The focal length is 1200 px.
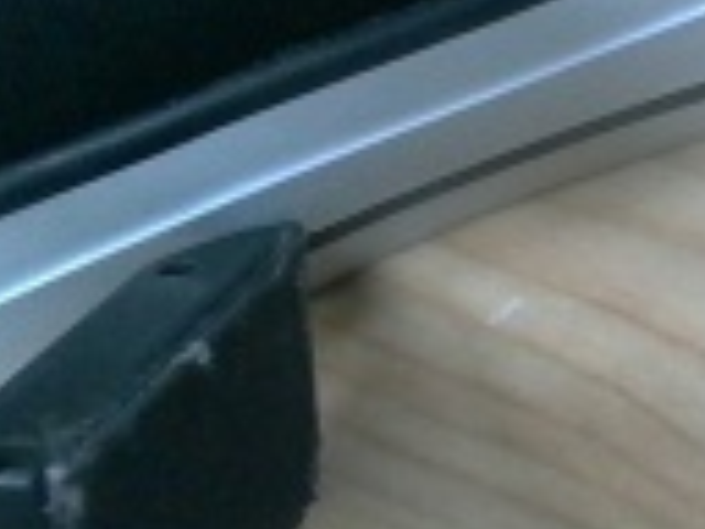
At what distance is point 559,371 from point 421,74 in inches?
1.21

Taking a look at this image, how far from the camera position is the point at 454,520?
3.96 inches

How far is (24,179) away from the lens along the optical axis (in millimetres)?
89

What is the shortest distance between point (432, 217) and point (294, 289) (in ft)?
0.08

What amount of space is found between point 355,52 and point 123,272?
0.02m

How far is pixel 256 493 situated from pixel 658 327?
40 millimetres

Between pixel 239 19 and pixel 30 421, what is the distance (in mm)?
31

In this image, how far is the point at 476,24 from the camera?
8.6cm

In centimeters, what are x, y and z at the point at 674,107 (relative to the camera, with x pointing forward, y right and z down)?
(10.3, 2.8, -1.4)

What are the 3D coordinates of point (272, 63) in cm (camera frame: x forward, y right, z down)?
(8.7, -0.5, -1.4)

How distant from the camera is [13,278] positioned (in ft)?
0.30

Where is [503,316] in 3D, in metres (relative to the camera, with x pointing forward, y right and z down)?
(0.108, 0.014, 0.005)

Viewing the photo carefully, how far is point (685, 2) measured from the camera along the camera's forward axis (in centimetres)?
9.0

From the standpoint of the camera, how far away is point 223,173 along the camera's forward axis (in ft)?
0.29

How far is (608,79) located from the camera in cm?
9.5

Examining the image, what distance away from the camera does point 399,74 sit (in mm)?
88

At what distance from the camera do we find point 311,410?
0.289 ft
